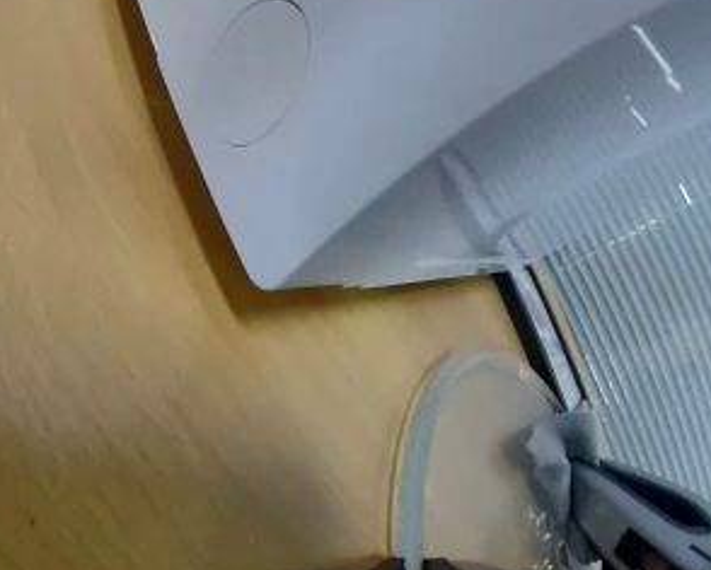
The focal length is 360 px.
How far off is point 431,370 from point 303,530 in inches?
3.94

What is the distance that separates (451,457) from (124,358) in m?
0.122

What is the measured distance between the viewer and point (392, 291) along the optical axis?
18.2 cm

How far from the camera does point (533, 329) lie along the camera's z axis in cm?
29.4

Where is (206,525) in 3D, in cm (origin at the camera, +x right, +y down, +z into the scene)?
(-3.6, 5.3, 6.9)

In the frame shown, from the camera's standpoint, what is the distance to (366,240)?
0.088 m

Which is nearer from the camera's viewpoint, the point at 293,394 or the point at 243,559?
the point at 243,559

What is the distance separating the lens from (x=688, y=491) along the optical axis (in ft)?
0.456

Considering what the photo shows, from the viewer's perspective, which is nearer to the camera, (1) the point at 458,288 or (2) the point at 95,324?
(2) the point at 95,324

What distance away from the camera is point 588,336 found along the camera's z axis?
2.166 ft

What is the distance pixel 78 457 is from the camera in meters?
0.061

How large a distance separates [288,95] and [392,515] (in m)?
0.131

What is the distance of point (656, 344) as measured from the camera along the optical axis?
578mm

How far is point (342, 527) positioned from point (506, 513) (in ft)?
0.308

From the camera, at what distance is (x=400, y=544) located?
0.342 ft

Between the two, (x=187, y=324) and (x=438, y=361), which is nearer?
(x=187, y=324)

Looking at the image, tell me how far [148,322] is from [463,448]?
0.128 metres

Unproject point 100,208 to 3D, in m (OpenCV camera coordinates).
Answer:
(-0.071, -0.024, 0.097)

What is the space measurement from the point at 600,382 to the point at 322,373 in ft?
2.489

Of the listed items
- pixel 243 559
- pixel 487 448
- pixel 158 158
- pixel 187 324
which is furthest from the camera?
pixel 487 448

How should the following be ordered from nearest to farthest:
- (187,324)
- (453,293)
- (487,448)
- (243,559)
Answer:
1. (243,559)
2. (187,324)
3. (487,448)
4. (453,293)

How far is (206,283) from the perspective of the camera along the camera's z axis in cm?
10.9

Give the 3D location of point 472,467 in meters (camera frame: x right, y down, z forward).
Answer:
(0.050, 0.078, 0.138)
